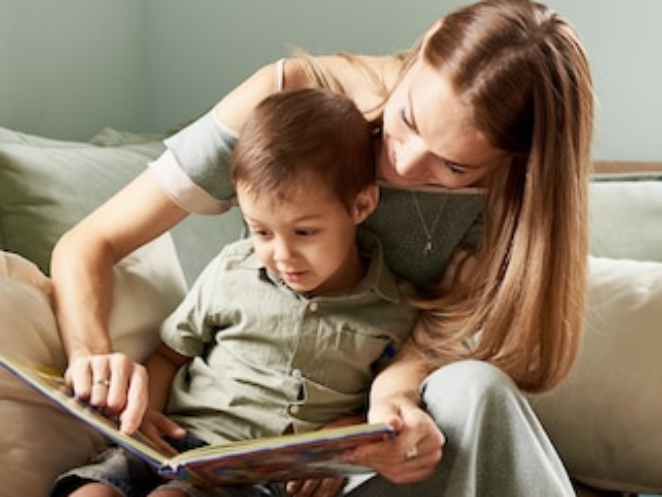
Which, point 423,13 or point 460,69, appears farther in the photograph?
point 423,13

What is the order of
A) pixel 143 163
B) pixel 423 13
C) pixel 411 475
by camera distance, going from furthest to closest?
1. pixel 423 13
2. pixel 143 163
3. pixel 411 475

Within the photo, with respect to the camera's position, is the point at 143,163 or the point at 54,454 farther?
the point at 143,163

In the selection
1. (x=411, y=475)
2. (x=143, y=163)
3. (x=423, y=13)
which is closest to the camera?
(x=411, y=475)

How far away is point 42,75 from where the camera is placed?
2.79 m

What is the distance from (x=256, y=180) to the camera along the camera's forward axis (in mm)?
1716

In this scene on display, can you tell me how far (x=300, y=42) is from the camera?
3.04m

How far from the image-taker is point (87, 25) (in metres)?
2.93

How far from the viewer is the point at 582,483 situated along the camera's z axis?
2129mm

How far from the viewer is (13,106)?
271 centimetres

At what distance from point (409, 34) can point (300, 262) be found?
4.18 feet

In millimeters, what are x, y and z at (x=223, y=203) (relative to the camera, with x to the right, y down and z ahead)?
(-127, -54, 1951)

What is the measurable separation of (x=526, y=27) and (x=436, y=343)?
36 cm

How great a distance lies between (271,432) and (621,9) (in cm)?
127

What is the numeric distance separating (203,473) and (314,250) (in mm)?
278

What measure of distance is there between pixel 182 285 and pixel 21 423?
13.5 inches

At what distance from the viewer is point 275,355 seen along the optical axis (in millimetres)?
1836

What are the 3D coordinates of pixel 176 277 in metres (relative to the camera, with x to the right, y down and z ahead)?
(-0.19, 0.04, 2.05)

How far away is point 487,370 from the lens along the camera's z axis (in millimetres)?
1699

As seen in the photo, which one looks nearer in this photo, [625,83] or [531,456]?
[531,456]

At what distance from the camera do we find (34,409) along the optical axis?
5.91 ft

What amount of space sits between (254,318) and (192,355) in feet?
0.38

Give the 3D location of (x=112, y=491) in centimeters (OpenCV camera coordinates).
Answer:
(-23, 26, 176)
